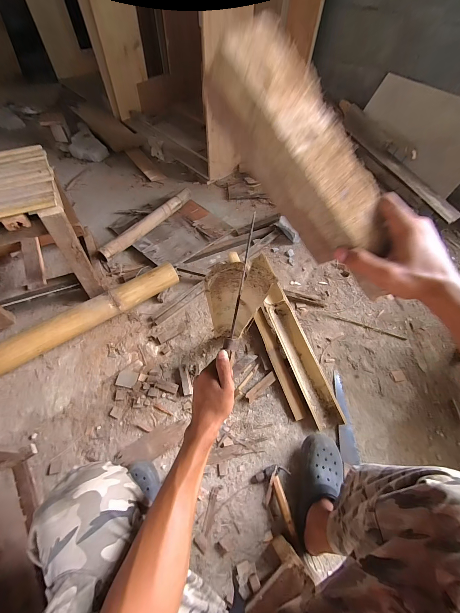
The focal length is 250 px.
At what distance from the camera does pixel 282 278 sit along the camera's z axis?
1072mm

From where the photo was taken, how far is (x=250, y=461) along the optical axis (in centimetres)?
75.6

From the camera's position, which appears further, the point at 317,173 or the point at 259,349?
the point at 259,349

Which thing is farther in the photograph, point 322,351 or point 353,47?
point 353,47

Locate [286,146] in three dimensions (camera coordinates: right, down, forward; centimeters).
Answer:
(5.7, -16.1, 25.2)

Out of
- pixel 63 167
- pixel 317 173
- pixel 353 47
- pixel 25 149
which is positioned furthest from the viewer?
pixel 63 167

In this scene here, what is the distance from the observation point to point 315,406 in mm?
822

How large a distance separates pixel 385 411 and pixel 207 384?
0.75 metres

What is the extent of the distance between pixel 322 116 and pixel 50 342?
959 mm

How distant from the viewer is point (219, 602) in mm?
407

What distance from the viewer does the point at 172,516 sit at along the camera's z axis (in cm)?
30.6

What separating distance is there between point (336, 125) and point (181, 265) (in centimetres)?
83.9

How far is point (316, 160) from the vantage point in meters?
0.26

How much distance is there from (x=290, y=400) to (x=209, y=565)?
1.552ft

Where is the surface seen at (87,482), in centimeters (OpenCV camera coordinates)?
(-18.4, 22.7, 32.2)

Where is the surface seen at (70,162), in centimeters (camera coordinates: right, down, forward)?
(-96.0, -86.9, 150.9)

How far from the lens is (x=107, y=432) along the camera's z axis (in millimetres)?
788

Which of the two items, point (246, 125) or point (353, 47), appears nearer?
point (246, 125)

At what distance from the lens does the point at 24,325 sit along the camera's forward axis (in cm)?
95.4

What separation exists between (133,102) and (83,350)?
5.713 feet

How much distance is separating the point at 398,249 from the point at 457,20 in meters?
1.55

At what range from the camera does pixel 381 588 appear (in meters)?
0.33

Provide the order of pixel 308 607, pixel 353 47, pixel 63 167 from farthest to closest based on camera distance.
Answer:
pixel 63 167, pixel 353 47, pixel 308 607
